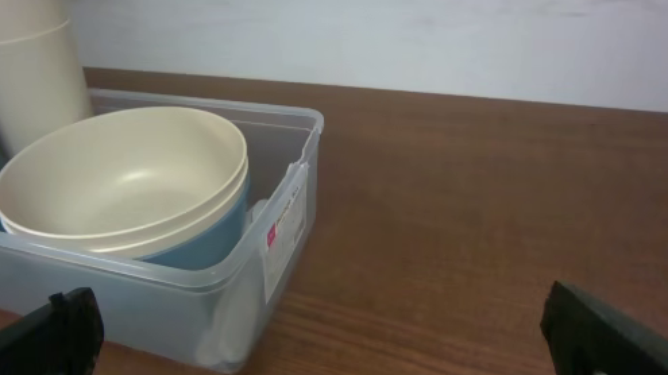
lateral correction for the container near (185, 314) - left
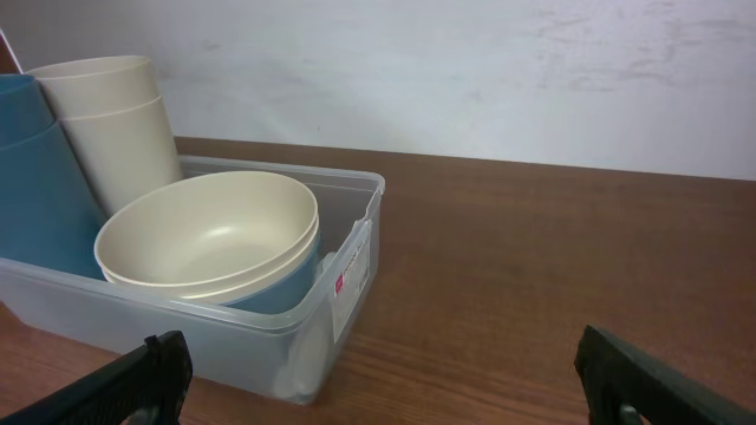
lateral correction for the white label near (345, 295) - left
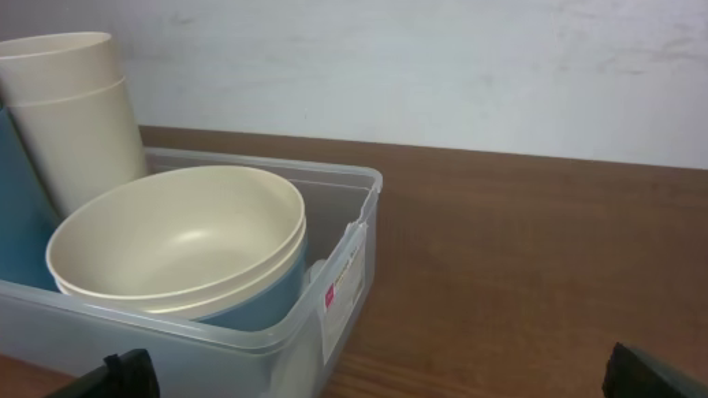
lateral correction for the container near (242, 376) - left
